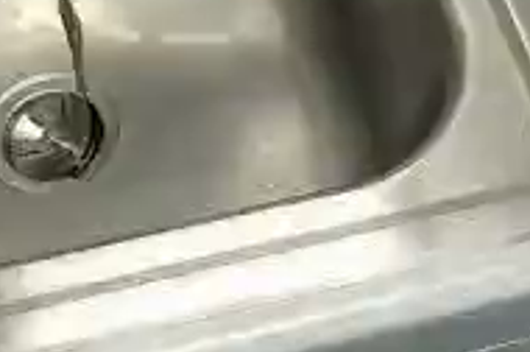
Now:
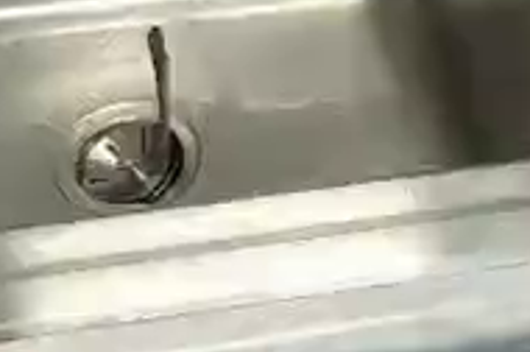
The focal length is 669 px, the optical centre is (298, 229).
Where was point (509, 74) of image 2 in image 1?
[382, 53]
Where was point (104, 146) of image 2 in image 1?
[28, 120]
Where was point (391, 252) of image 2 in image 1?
[241, 279]
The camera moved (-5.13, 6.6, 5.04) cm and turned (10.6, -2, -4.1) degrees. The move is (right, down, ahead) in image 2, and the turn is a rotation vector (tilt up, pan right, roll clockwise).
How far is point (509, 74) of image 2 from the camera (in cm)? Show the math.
In image 1: (382, 53)
Lens distortion: small
With the camera's turn undone = (382, 53) rotated by (-10.6, 2, 4.1) degrees = (411, 187)
Shift in y = 187 - 74 = 113 px
Pixels from centre = 187 - 229 = -42 px
Depth = (focal length * move down - pixels from centre * move ahead) / shift = (669 * 6.6 - (-42) * 5.04) / 113 = (4415.4 - (-211.68)) / 113 = 4627.08 / 113 = 40.9 cm
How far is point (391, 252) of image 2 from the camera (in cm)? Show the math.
In image 1: (241, 279)
Lens distortion: small
With the camera's turn undone = (241, 279) rotated by (-10.6, 2, 4.1) degrees = (255, 403)
Shift in y = 403 - 252 = 151 px
Pixels from centre = 403 - 229 = 174 px
Depth = (focal length * move down - pixels from centre * move ahead) / shift = (669 * 6.6 - 174 * 5.04) / 151 = (4415.4 - 876.96) / 151 = 3538.44 / 151 = 23.4 cm
